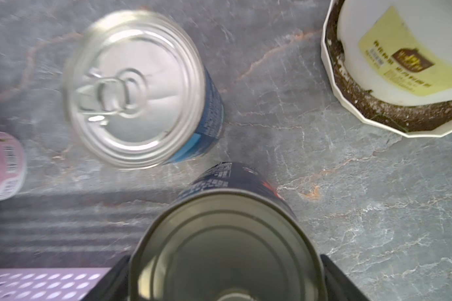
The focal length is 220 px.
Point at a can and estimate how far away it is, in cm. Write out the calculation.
Pixel: (144, 109)
Edge pixels: (100, 19), (171, 163)
Size in the image = √((171 − 100)² + (163 − 19)²) = 161 px
Physical size ≈ 8.7 cm
Distance from the camera = focal length × physical size ÷ size in the image = 220 × 8.7 ÷ 161 = 11.9 cm
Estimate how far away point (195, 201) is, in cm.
7.8
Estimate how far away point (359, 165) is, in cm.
21.4
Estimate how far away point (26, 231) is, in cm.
25.0
